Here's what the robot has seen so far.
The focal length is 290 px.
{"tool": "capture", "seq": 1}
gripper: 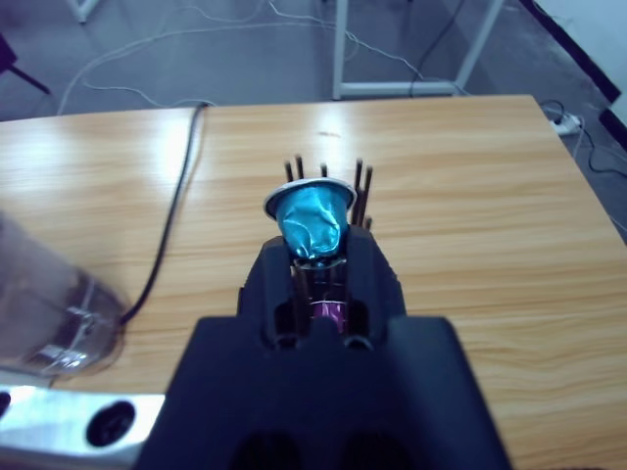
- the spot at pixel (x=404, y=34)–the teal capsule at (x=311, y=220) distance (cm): 255.3
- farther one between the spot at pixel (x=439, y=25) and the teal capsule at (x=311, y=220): spot at pixel (x=439, y=25)
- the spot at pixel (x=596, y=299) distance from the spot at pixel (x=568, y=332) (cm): 6.2
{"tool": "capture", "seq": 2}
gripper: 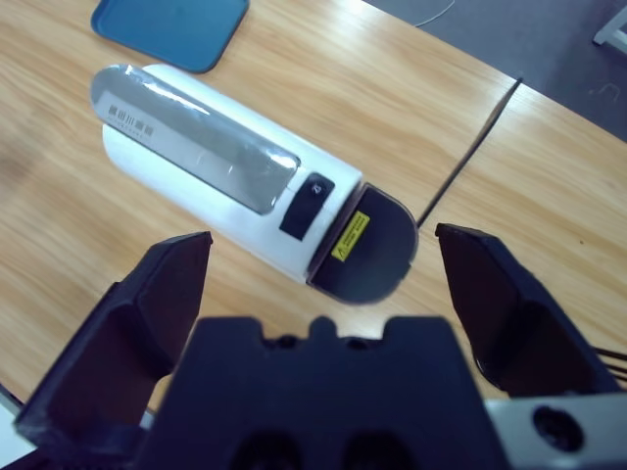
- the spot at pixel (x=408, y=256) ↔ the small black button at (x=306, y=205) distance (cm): 10.2
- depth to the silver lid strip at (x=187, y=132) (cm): 20.9
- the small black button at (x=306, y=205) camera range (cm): 20.4
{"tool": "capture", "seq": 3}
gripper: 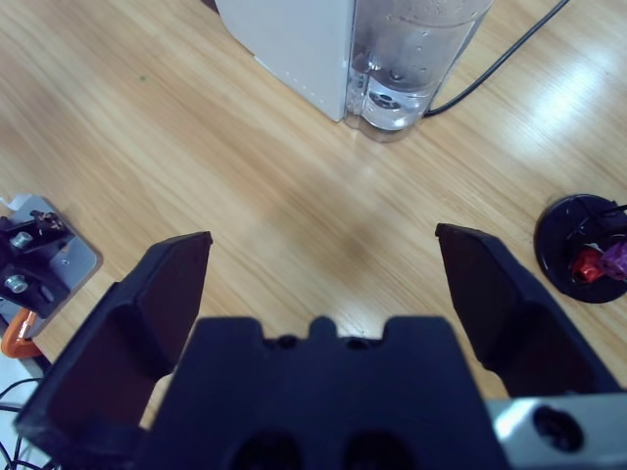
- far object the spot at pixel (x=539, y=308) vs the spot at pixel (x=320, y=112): spot at pixel (x=320, y=112)
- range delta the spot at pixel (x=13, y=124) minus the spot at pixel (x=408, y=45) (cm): 13.4
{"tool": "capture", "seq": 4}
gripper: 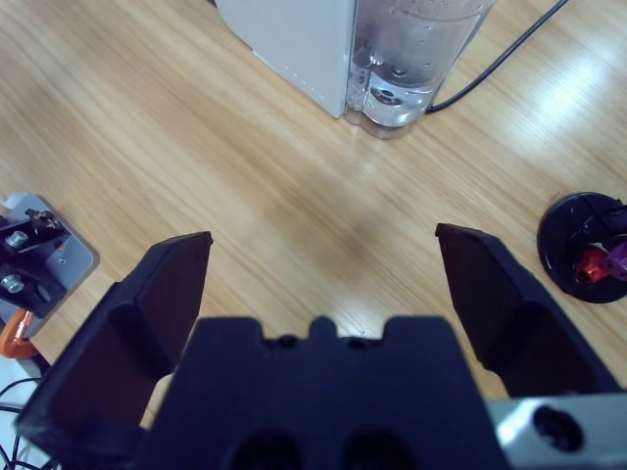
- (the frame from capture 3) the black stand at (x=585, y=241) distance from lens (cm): 26.9
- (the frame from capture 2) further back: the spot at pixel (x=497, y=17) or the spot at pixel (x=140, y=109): spot at pixel (x=497, y=17)
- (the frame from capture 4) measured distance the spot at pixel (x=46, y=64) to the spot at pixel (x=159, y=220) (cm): 24.6
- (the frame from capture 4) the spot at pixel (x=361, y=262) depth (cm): 29.0
